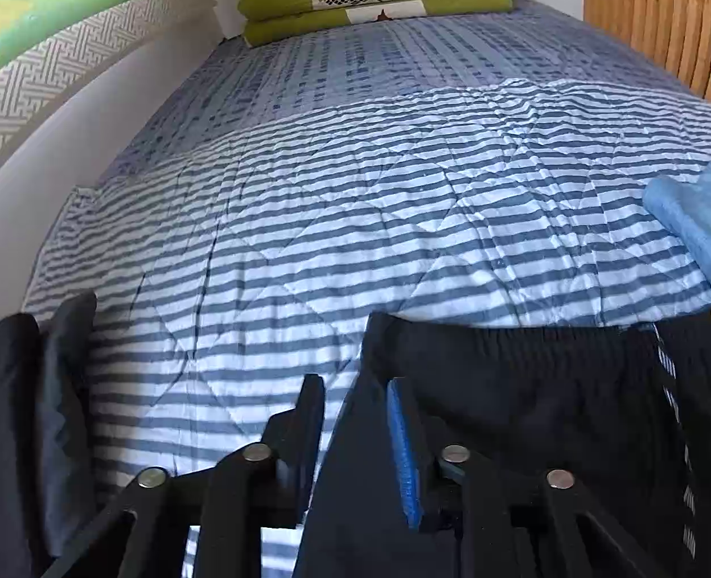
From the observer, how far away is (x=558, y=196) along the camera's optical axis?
0.243m

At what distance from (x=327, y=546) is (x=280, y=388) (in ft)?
0.313

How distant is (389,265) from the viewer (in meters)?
0.236

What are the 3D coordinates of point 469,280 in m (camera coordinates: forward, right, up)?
(0.215, 0.073, 0.006)

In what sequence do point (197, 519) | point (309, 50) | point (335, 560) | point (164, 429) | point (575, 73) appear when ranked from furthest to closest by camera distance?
1. point (309, 50)
2. point (575, 73)
3. point (164, 429)
4. point (335, 560)
5. point (197, 519)

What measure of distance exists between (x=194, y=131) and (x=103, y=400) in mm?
444

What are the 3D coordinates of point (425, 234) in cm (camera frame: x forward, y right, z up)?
(24.7, 5.0, 3.9)

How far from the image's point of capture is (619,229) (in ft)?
0.696

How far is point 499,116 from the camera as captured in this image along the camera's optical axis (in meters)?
0.331

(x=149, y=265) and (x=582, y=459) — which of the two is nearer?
(x=582, y=459)

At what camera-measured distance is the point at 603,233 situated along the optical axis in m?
0.213

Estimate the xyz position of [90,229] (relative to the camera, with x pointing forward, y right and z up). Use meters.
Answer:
(0.362, -0.350, 0.080)

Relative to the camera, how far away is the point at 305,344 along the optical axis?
0.212 metres

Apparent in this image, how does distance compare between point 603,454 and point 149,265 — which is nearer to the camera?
point 603,454

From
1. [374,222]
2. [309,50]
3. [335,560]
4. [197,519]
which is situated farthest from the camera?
[309,50]

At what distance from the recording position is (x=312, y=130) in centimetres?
38.3

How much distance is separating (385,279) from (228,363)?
0.116 m

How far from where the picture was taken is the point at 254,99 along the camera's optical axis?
1.695 feet

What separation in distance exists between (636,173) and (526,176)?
4.97 inches

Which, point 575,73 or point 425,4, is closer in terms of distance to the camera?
point 575,73

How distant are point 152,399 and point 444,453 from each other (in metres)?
0.211

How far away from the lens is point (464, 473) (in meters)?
0.066

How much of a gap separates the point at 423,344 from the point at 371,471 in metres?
0.076
